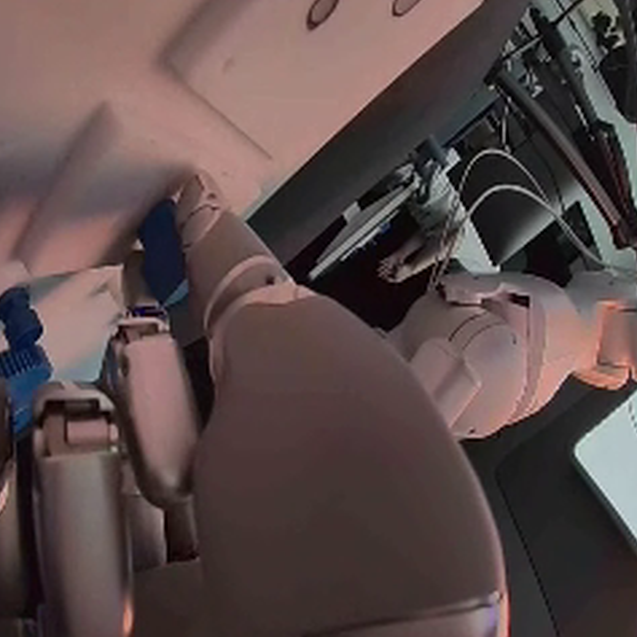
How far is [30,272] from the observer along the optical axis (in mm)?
87

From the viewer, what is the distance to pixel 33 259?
0.085m

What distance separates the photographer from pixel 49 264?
93 mm

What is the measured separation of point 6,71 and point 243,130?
0.290ft

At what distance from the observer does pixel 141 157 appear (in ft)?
0.309

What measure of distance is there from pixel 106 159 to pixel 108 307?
11.8 cm

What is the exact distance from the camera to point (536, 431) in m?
2.340

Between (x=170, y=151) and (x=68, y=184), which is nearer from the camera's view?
(x=68, y=184)

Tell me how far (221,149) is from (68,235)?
0.215 feet

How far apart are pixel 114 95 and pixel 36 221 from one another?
1.53 inches

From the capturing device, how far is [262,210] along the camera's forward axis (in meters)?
0.261

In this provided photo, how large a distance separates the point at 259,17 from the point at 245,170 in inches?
3.37

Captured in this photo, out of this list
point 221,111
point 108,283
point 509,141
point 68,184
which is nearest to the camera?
point 68,184

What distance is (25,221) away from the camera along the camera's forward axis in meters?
0.078

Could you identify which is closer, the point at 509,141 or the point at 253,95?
the point at 253,95

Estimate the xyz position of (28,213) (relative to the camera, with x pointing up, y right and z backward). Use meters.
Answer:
(0.025, -0.078, -0.076)

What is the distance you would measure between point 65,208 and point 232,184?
89 mm

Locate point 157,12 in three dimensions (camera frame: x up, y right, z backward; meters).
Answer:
(0.055, -0.032, -0.064)

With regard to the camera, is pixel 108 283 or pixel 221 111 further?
pixel 108 283

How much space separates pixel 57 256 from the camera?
0.094m

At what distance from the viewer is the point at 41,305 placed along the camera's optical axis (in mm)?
119

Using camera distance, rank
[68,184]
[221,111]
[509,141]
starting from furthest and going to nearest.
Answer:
[509,141] → [221,111] → [68,184]

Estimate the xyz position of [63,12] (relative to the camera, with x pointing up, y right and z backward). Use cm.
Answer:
(4.6, -4.2, -4.6)
